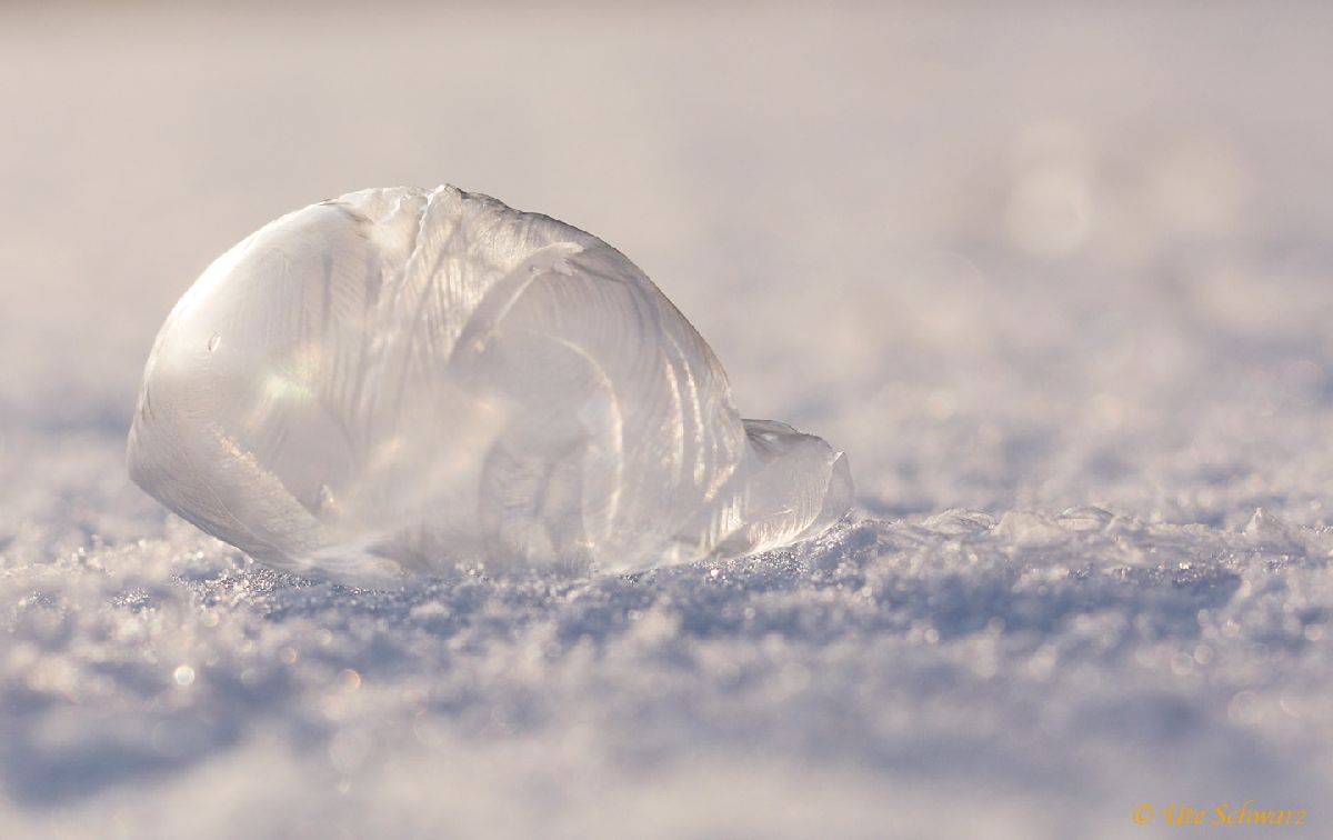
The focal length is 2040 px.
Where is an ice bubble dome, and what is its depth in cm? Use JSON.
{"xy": [458, 406], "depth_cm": 17.9}
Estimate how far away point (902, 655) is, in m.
0.167
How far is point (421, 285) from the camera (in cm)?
18.2
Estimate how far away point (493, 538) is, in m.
0.182
